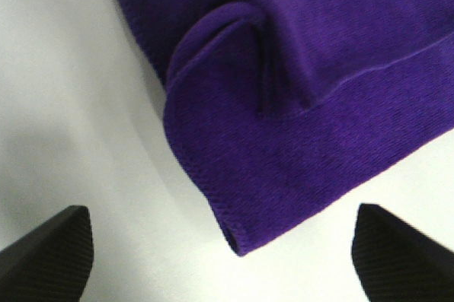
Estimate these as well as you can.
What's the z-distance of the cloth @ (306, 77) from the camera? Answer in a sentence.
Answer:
Seen from the camera, the cloth @ (306, 77) lies at a depth of 15.5cm.
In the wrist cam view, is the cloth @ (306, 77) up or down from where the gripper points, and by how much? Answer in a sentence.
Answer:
The TCP, moving up or down in the tool frame to center on the cloth @ (306, 77), needs to go 3.9cm up.
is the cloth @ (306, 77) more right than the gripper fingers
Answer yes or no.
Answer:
yes
